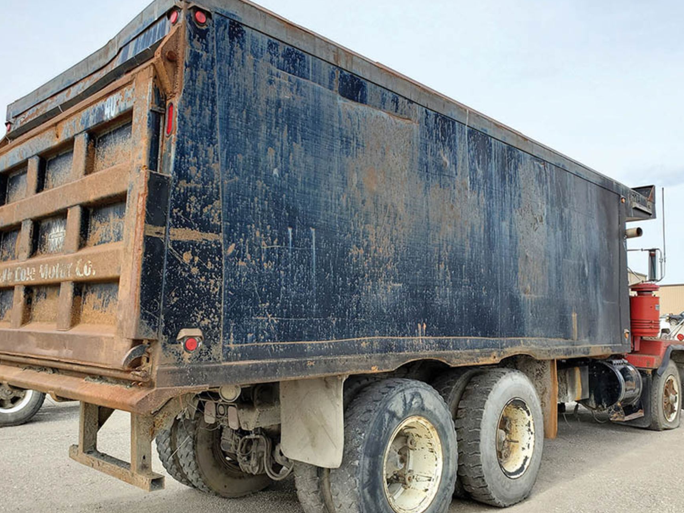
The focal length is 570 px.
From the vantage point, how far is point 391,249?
3933 mm

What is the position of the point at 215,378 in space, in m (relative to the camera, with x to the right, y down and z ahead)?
(-0.64, 0.62, 2.89)

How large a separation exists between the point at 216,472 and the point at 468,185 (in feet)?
10.3

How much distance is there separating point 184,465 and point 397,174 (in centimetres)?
291

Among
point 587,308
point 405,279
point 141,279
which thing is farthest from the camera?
point 587,308

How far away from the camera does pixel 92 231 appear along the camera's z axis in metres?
3.36

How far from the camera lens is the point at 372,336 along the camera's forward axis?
3.70 meters

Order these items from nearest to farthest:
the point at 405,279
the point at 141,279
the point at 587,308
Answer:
the point at 141,279, the point at 405,279, the point at 587,308

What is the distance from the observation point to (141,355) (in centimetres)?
272

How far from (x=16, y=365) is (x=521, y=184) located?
4407 mm

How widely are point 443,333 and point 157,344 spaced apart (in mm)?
2273

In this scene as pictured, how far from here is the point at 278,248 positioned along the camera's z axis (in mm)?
3238

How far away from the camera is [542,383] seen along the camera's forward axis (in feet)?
18.9

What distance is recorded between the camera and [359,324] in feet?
11.9

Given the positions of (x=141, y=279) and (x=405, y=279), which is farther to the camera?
(x=405, y=279)

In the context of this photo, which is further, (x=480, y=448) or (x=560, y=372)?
(x=560, y=372)

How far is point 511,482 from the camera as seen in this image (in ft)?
15.2

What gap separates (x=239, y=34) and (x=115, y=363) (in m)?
1.87

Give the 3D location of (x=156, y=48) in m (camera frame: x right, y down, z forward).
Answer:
(-0.96, -1.08, 2.99)

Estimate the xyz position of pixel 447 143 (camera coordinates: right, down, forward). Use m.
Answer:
(0.83, -0.90, 4.56)

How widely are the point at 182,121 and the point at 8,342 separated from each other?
2161 millimetres

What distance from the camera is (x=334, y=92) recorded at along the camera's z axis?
3675 millimetres
